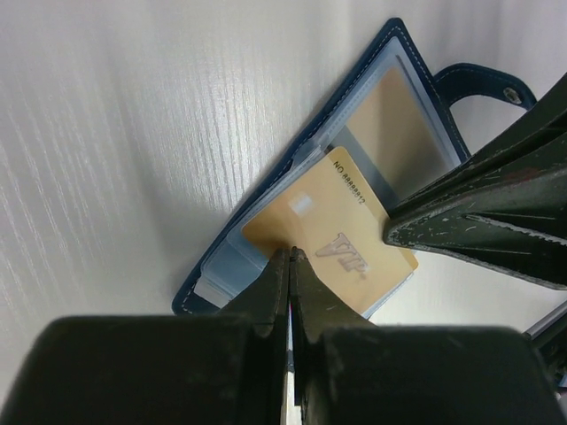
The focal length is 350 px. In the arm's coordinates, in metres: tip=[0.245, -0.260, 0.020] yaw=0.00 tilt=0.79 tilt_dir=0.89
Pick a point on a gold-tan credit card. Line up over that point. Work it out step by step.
Gold-tan credit card: at (345, 239)
Spot straight below the gripper: (279, 251)
Offset right in the picture ≈ 0.028 m
Offset up in the picture ≈ 0.004 m
Picture right, in the arm's axes = (cos(yaw), sin(yaw)) = (cos(0.00), sin(0.00)) = (1.000, 0.000)
Picture up, in the arm's axes = (-sin(yaw), cos(yaw)) = (0.000, 1.000)
Move = offset right × picture right + offset up × picture up = 0.028 × (1.000, 0.000) + 0.004 × (0.000, 1.000) = (0.028, 0.004) m
Target = tip + move = (0.245, -0.260) + (0.028, 0.004) = (0.273, -0.256) m
Distance to move = √(0.028² + 0.004²) = 0.028 m
Already lined up (within 0.02 m)? 0.028 ≥ 0.02, so no
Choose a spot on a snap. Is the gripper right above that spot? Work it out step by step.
Snap: at (511, 94)
Spot straight below the gripper: (279, 251)
Offset right in the picture ≈ 0.114 m
Offset up in the picture ≈ 0.068 m
Picture right, in the arm's axes = (cos(yaw), sin(yaw)) = (cos(0.00), sin(0.00)) = (1.000, 0.000)
Picture up, in the arm's axes = (-sin(yaw), cos(yaw)) = (0.000, 1.000)
Move = offset right × picture right + offset up × picture up = 0.114 × (1.000, 0.000) + 0.068 × (0.000, 1.000) = (0.114, 0.068) m
Target = tip + move = (0.245, -0.260) + (0.114, 0.068) = (0.359, -0.192) m
Distance to move = √(0.114² + 0.068²) = 0.133 m
Lined up (within 0.02 m)? 0.133 ≥ 0.02, so no
